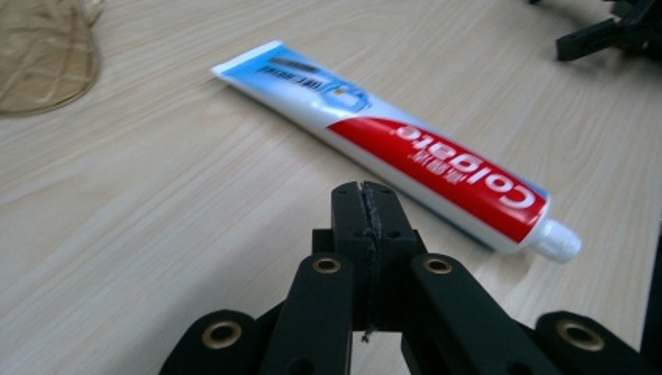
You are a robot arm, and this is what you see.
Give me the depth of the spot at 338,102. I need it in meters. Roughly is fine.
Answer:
0.18
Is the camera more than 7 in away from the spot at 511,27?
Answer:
Yes.
